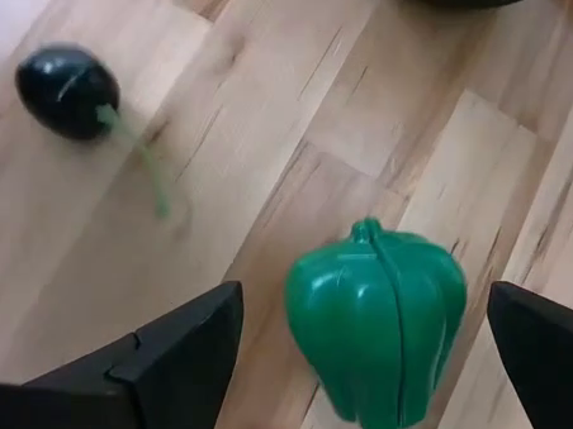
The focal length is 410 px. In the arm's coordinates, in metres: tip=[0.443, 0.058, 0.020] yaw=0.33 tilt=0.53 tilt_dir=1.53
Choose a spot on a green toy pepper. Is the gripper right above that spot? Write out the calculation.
Green toy pepper: at (375, 322)
Going straight down, the gripper lands at: (375, 302)
Offset right in the image ≈ -0.004 m
Offset up in the image ≈ -0.004 m
Image right, in the arm's axes = (cos(yaw), sin(yaw)) = (cos(0.33), sin(0.33)) = (0.946, 0.324)
Image up, in the arm's axes = (-sin(yaw), cos(yaw)) = (-0.324, 0.946)
Move = offset right × image right + offset up × image up = -0.004 × (0.946, 0.324) + (-0.004) × (-0.324, 0.946) = (-0.002, -0.005) m
New position = tip + move = (0.443, 0.058) + (-0.002, -0.005) = (0.441, 0.053) m
Distance to move = √((-0.002)² + (-0.005)²) = 0.005 m
Lined up (within 0.02 m)? 0.005 < 0.02, so yes
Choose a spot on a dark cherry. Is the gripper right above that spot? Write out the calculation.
Dark cherry: at (66, 89)
Going straight down, the gripper lands at: (375, 302)
Offset right in the image ≈ -0.082 m
Offset up in the image ≈ 0.056 m
Image right, in the arm's axes = (cos(yaw), sin(yaw)) = (cos(0.33), sin(0.33)) = (0.946, 0.324)
Image up, in the arm's axes = (-sin(yaw), cos(yaw)) = (-0.324, 0.946)
Move = offset right × image right + offset up × image up = -0.082 × (0.946, 0.324) + 0.056 × (-0.324, 0.946) = (-0.096, 0.026) m
New position = tip + move = (0.443, 0.058) + (-0.096, 0.026) = (0.347, 0.084) m
Distance to move = √((-0.096)² + 0.026²) = 0.099 m
Lined up (within 0.02 m)? 0.099 ≥ 0.02, so no
